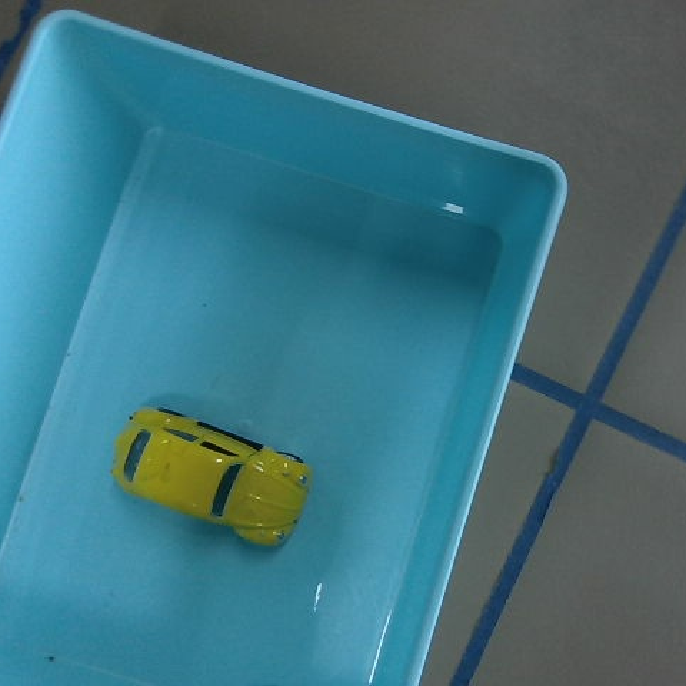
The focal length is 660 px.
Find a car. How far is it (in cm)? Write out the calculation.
Position in the image: (207, 472)
Endpoints: (115, 440), (300, 509)
Span in the image = sqrt((300 - 115)^2 + (509 - 440)^2) = 197 px
Real span: about 10.5 cm
Depth = focal length * real span / span in the image = 660 * 10.5 / 197 = 35.2 cm
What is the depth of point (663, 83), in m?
0.402
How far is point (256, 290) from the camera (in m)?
0.386
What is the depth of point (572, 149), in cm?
39.7
